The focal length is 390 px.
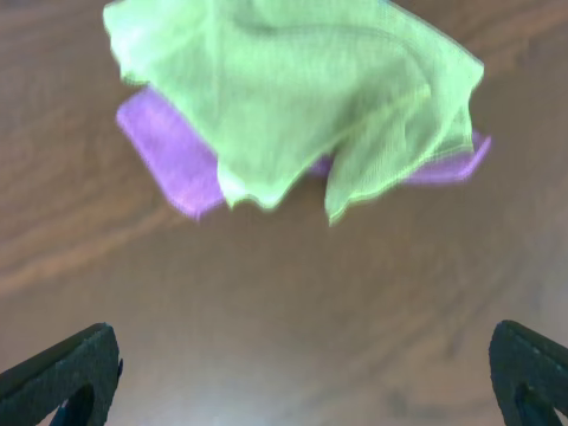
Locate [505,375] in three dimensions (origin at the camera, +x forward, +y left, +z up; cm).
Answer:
(8.4, -5.0, -3.6)

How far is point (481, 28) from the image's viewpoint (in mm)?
322

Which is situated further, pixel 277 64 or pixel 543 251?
pixel 543 251

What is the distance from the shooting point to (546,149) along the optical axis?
29.9 centimetres

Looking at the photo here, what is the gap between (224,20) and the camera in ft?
0.834

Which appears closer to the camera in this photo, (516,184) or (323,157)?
(323,157)

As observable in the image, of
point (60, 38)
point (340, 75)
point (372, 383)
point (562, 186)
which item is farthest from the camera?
point (60, 38)

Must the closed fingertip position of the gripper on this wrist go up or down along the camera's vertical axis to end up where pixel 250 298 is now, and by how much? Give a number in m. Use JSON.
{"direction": "down", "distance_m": 0.030}

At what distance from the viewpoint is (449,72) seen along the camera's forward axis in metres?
0.280

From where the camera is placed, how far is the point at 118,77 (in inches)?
12.89

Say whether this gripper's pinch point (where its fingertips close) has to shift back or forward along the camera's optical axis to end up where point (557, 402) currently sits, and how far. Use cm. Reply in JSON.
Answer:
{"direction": "back", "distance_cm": 3.0}

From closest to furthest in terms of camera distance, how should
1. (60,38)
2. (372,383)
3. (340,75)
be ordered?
1. (340,75)
2. (372,383)
3. (60,38)

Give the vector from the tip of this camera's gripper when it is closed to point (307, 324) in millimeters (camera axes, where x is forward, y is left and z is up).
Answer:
(188, -14, -48)

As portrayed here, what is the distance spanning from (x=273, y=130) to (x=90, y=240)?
0.552 ft

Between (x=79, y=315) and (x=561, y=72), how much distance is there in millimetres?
433

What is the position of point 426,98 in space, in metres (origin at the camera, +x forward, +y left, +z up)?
(0.236, -0.089, 0.072)

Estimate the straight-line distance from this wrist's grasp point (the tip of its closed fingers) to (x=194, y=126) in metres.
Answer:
0.195

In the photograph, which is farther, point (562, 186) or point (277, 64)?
point (562, 186)

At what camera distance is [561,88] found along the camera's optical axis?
30.8 cm

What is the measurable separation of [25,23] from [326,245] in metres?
0.326

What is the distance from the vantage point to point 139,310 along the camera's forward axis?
0.953 feet

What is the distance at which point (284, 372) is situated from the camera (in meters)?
0.277

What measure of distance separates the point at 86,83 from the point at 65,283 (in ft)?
0.544

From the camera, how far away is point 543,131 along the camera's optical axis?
0.302 meters

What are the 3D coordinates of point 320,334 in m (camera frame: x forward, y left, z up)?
(0.281, -0.027, -0.089)

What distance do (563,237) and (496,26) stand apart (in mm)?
186

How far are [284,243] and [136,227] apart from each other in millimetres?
116
